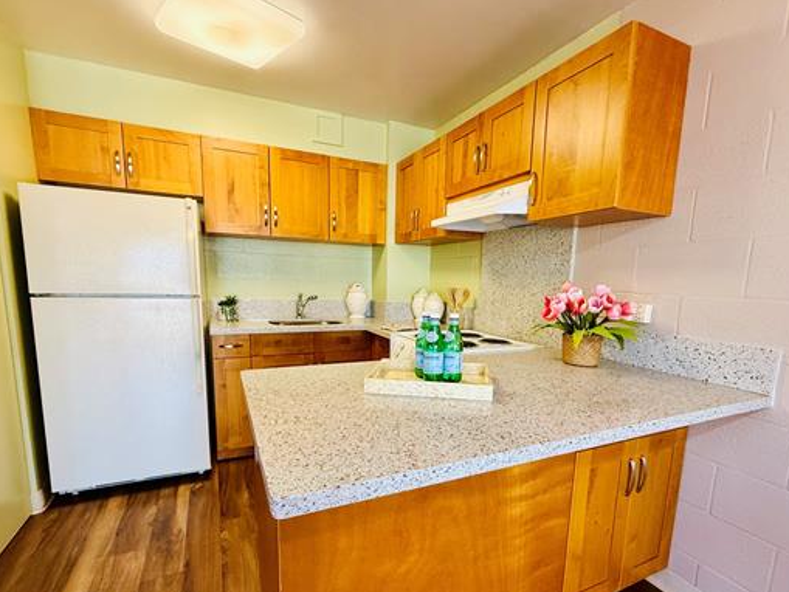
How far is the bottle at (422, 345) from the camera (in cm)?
139.7
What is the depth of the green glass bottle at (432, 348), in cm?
134.4
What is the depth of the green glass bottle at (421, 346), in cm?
139.7
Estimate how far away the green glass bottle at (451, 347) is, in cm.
134.2
